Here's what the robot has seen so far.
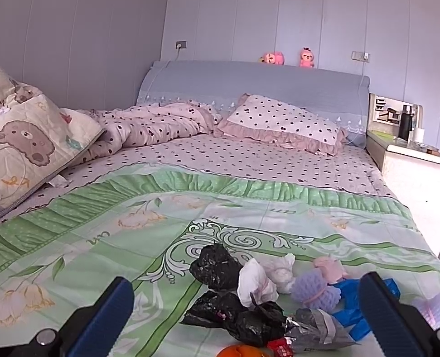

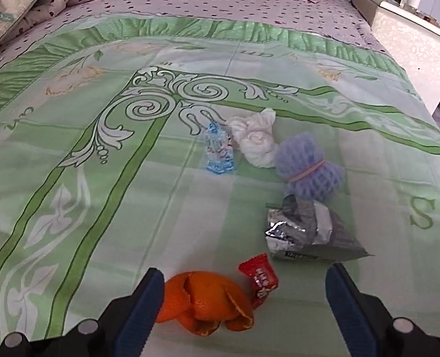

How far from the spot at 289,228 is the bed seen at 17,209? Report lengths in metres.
0.27 metres
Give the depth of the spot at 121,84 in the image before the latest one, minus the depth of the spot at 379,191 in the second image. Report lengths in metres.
2.02 metres
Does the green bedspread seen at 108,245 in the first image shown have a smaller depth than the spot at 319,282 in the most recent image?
no
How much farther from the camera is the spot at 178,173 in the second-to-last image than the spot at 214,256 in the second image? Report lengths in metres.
0.73 metres
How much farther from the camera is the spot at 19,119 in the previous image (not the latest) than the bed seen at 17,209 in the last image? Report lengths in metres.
0.56 metres
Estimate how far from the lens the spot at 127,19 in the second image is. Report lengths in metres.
0.67 metres
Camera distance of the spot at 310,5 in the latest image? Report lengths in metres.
1.08 metres
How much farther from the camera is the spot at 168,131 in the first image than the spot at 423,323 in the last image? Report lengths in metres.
1.41 metres
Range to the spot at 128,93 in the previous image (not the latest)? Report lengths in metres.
2.40 metres
